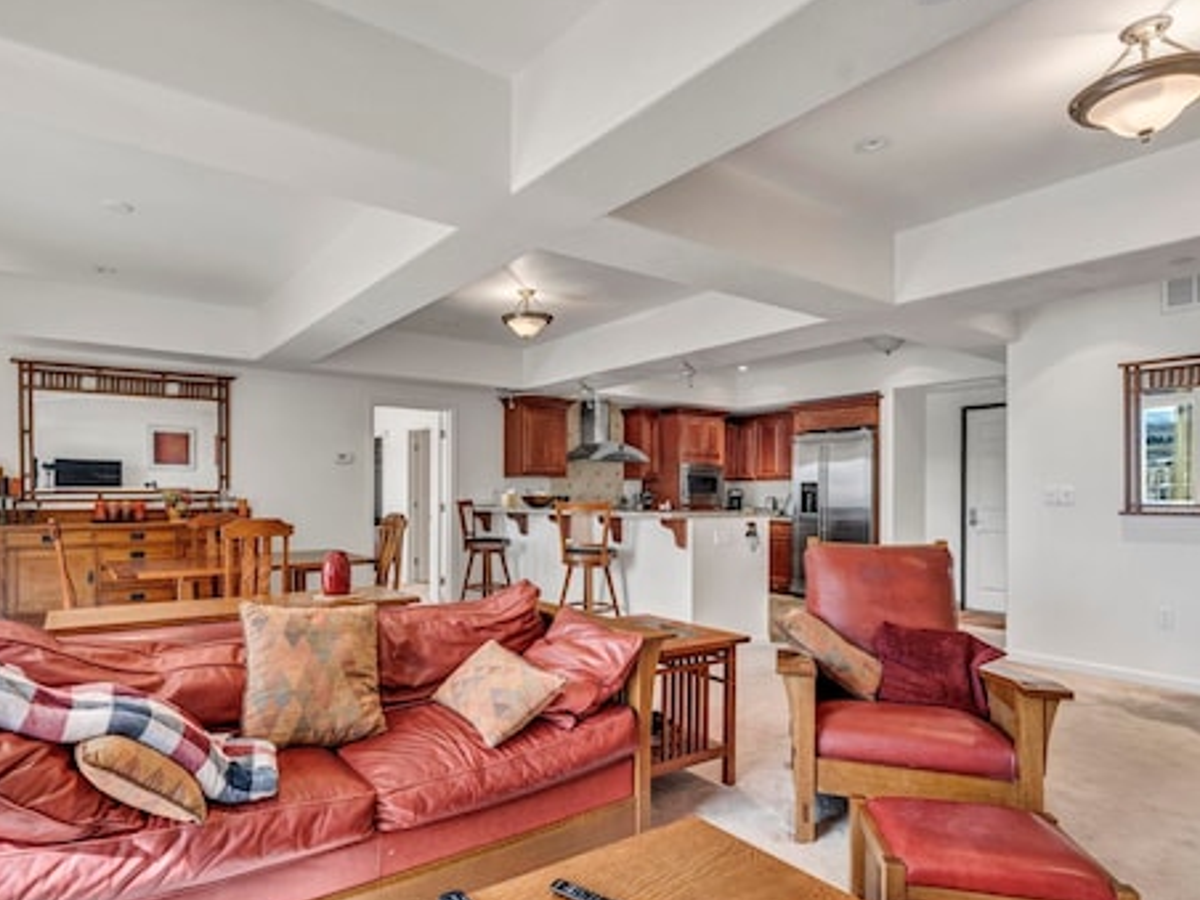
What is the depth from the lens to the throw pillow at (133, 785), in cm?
160.1
